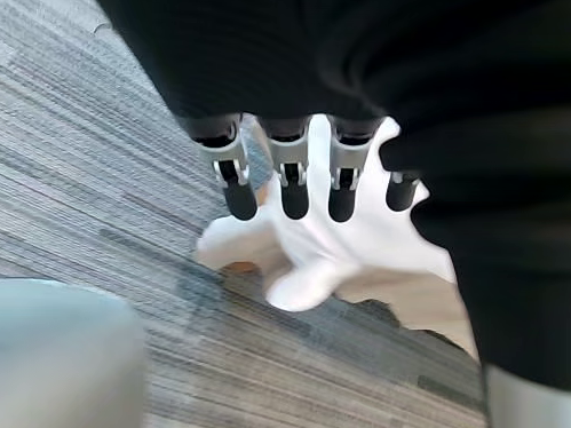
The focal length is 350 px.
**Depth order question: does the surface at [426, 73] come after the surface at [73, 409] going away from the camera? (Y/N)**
N

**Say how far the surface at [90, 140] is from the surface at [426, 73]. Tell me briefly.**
About 59.6cm, straight-line.

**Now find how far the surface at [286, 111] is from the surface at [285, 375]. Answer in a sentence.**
That's roughly 60.3cm.

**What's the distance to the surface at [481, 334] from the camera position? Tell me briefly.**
Maybe 6.3cm.

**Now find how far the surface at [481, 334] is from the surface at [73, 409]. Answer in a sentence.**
My estimate is 17.1cm.

